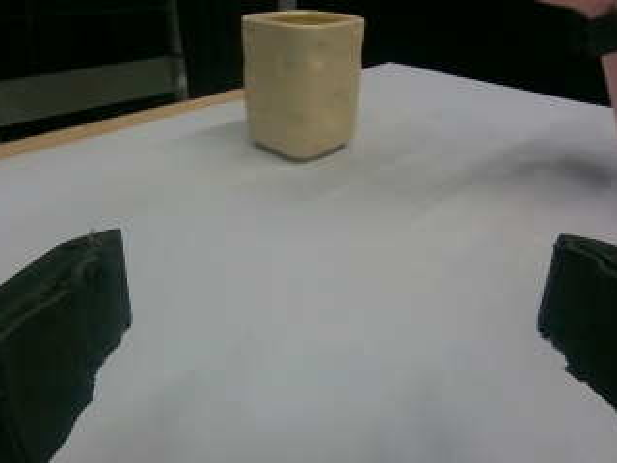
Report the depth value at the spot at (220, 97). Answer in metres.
0.591 m
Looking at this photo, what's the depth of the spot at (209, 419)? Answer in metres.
0.164 m
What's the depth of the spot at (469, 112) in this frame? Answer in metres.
0.498 m
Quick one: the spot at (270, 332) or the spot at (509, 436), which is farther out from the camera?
the spot at (270, 332)
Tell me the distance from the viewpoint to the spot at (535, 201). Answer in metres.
0.324 m
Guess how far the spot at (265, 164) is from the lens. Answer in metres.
0.362 m
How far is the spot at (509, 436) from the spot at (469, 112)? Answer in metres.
0.415 m
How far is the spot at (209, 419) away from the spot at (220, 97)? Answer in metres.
0.510 m
